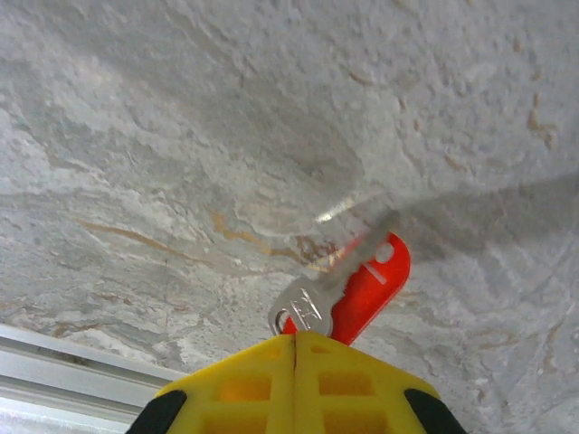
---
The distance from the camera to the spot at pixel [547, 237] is 4.3 in.
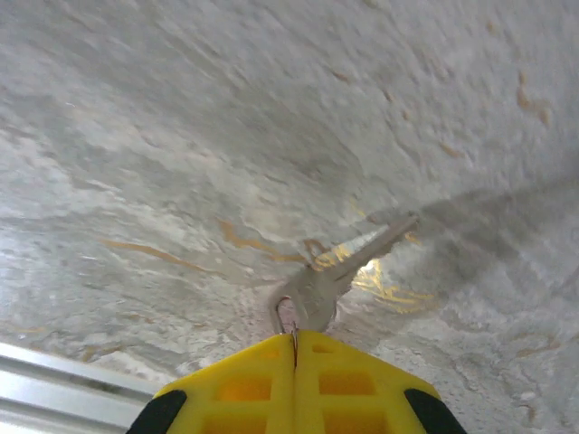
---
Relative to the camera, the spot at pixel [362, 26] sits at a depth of 3.2 in.
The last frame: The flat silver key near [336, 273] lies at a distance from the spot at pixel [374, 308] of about 0.8 in.
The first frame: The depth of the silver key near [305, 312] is 4.2 in.
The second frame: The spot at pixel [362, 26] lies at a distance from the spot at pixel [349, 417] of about 3.2 in.
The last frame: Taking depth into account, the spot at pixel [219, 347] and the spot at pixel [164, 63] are 3.9 in apart.
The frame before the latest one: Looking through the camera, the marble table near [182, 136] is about 3.5 in away.
